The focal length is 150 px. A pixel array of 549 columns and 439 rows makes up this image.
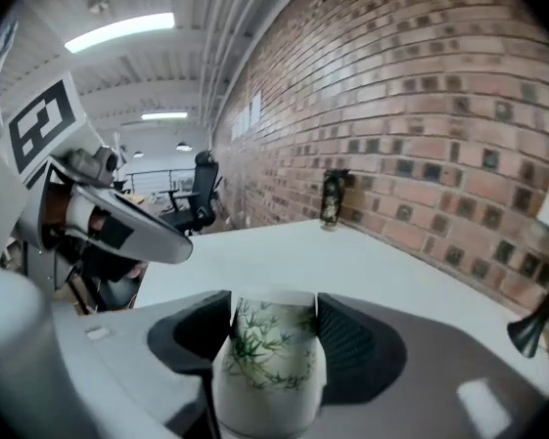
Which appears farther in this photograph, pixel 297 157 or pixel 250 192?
pixel 250 192

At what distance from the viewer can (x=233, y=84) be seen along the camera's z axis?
1.984 metres

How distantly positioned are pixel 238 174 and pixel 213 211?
2.168 ft

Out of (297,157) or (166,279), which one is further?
(297,157)

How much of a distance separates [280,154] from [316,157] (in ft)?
1.133

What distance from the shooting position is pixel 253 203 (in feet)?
4.734

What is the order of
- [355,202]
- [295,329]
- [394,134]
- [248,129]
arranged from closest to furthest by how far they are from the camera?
1. [295,329]
2. [394,134]
3. [355,202]
4. [248,129]

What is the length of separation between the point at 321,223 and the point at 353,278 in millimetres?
292

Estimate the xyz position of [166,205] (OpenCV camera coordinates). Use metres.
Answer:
(-2.523, -0.322, 3.005)

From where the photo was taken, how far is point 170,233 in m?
0.112

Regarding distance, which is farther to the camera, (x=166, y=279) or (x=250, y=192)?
(x=250, y=192)

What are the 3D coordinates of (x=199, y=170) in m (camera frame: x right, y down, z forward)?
(-0.862, -0.562, 1.538)

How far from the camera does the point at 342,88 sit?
17.27 inches

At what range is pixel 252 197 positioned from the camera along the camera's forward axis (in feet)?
4.792

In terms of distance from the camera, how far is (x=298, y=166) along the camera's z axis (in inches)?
29.95

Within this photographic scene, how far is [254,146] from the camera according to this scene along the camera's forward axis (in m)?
1.297

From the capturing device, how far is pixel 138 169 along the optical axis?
3541 mm

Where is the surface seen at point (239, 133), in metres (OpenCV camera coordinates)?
(-0.462, -1.138, 1.760)

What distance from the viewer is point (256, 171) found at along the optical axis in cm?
130.6

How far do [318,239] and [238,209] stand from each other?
1782 mm

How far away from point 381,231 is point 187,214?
174.7 centimetres

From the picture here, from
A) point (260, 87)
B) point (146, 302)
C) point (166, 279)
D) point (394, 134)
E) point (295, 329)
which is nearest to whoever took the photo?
point (295, 329)

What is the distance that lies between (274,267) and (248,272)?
0.177 feet
